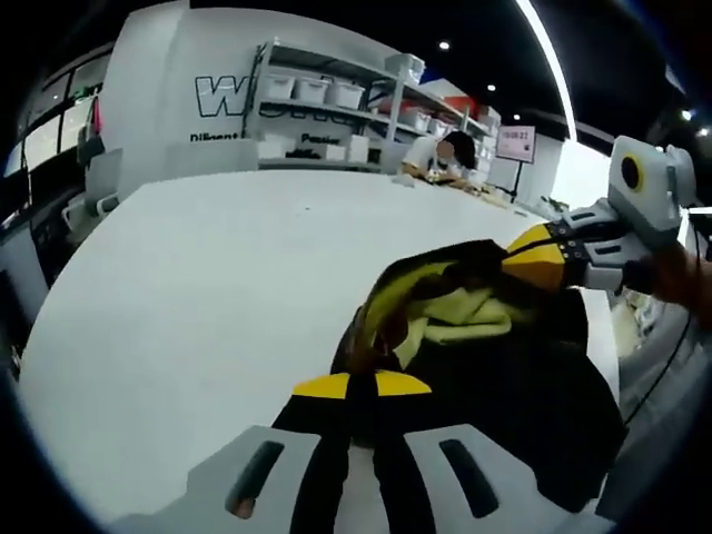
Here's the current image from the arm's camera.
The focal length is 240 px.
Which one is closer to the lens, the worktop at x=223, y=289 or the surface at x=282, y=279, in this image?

worktop at x=223, y=289

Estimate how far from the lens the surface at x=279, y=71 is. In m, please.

1.79

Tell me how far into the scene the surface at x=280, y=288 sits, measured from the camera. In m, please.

0.22

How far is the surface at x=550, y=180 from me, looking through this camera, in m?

3.77

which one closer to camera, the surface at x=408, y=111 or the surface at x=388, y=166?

surface at x=388, y=166

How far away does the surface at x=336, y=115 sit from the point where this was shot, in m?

2.46

